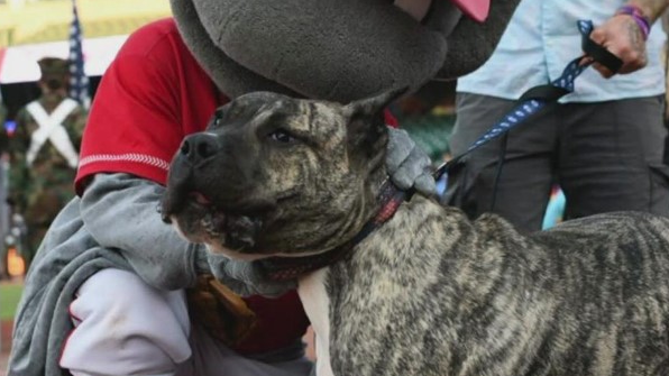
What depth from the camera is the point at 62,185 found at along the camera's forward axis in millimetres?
8563

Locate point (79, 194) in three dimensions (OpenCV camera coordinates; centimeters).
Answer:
(-59, 2, 263)

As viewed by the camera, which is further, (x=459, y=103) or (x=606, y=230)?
(x=459, y=103)

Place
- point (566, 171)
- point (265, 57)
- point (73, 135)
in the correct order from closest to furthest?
1. point (265, 57)
2. point (566, 171)
3. point (73, 135)

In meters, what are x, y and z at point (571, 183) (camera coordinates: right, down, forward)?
(0.64, -0.01, 3.10)

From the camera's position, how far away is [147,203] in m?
2.39

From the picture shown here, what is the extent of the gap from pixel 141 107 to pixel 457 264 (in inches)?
34.9

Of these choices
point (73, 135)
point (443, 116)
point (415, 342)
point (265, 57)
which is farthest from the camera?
point (443, 116)

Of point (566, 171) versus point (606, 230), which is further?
point (566, 171)

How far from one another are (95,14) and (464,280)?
26.7 m

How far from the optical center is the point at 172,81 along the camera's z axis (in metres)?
2.58

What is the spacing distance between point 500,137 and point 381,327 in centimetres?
107

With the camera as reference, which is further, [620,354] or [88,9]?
[88,9]

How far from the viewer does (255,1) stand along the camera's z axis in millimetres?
2250

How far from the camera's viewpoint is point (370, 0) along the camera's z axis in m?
2.35

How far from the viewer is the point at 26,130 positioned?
873 cm

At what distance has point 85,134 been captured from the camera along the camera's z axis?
261 cm

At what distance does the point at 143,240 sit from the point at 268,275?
43 cm

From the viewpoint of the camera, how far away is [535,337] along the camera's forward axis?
6.67 ft

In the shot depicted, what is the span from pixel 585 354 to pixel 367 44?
738 millimetres

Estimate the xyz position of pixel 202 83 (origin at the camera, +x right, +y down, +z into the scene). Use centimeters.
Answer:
(-31, -24, 262)

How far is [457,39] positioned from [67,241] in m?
1.03

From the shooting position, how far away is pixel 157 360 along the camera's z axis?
2.57m
